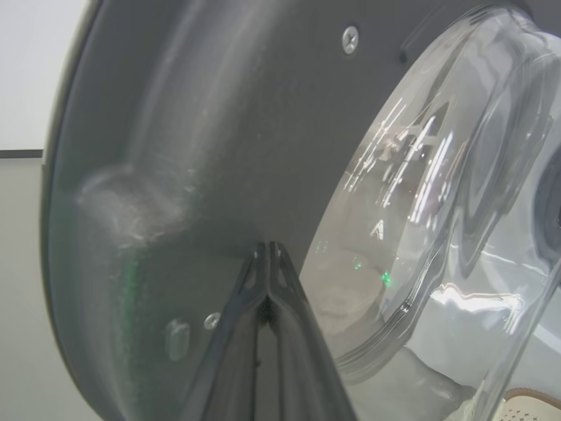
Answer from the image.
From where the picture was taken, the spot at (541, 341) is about 43.0cm away.
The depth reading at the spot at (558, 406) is 42.9cm.
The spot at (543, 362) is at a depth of 43.7cm.
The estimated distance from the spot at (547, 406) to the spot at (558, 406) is 1.4cm.
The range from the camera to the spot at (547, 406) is 43.7cm.
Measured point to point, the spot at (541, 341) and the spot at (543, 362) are 4.2cm apart.
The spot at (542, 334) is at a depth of 42.7cm.
